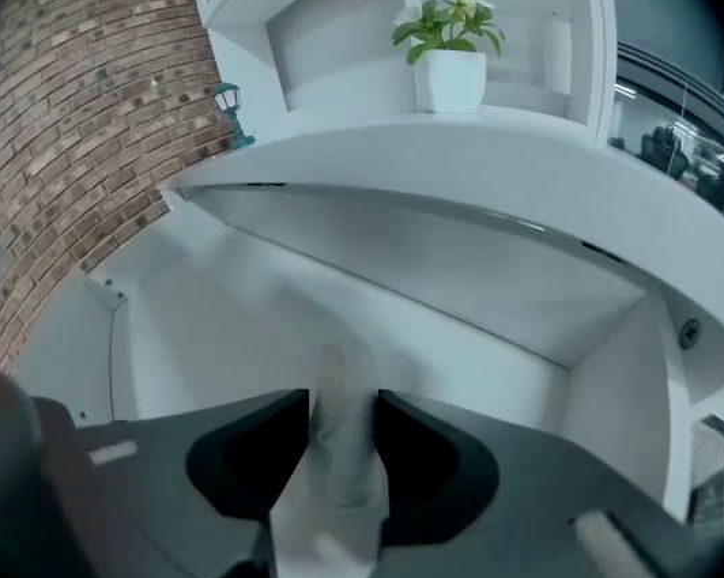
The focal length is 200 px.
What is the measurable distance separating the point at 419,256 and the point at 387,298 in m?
0.067

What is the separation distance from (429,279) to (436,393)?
7.3 cm

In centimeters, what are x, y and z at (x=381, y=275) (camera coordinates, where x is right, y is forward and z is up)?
(1.6, 16.6, 1.1)

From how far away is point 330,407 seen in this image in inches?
3.52

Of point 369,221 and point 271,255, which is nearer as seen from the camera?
point 369,221

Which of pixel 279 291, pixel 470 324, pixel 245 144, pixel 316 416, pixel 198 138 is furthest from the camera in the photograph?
pixel 198 138

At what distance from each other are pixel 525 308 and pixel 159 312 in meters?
0.381

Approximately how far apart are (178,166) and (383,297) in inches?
38.07

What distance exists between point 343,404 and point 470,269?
0.092 m

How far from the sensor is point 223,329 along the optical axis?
174 mm

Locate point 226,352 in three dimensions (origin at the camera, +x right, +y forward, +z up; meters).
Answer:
(-0.119, 0.155, -0.057)

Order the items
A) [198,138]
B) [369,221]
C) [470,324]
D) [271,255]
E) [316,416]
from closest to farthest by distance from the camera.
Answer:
[316,416] → [369,221] → [470,324] → [271,255] → [198,138]

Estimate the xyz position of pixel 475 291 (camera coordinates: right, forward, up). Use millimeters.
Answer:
(66, 113, -1)

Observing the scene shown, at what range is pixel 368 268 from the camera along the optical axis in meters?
0.170

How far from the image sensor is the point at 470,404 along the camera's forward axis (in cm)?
11.0

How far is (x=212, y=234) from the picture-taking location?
0.348 m

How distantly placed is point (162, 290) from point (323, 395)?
0.334 m

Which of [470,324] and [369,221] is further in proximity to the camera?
[470,324]

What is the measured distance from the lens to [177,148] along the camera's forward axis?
528 millimetres

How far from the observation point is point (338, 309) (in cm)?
17.6

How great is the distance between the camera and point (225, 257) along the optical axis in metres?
0.273

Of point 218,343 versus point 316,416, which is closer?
point 316,416

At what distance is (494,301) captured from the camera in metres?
0.108
